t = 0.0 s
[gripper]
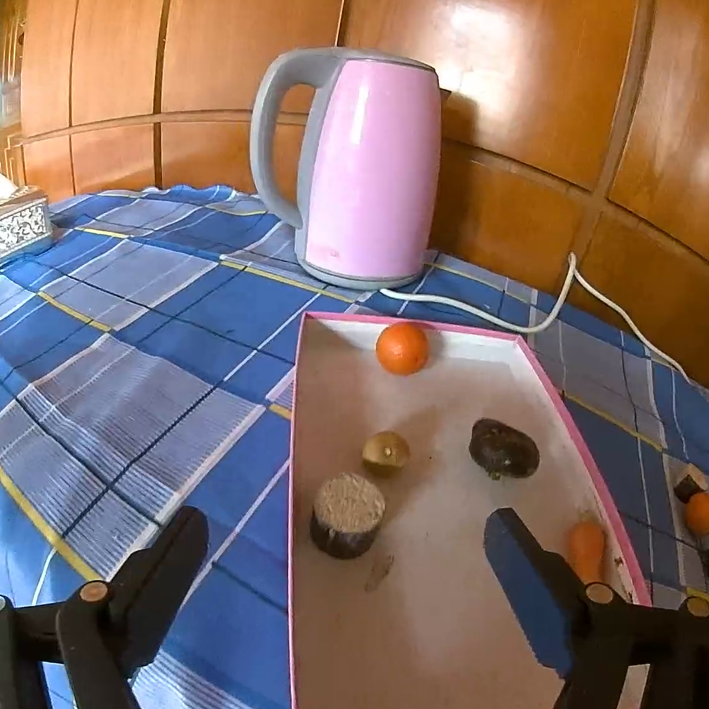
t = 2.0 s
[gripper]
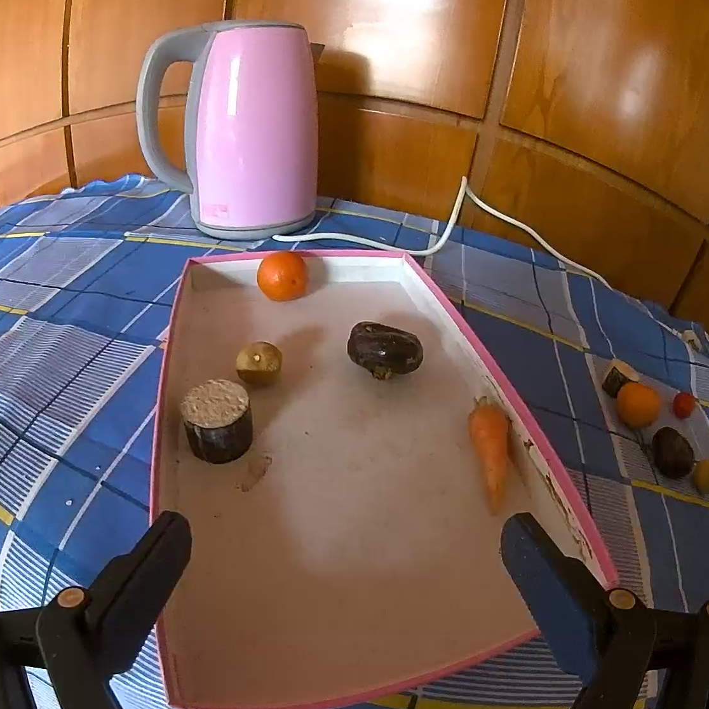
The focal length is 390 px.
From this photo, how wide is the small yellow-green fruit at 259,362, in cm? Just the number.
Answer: 2.6
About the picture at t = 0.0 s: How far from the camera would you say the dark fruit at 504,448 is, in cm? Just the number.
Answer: 21.5
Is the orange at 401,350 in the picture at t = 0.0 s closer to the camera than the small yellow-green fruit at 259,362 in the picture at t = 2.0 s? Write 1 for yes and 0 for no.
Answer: 0
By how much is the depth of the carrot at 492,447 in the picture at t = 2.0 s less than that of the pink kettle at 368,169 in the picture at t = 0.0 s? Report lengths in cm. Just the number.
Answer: 11.0
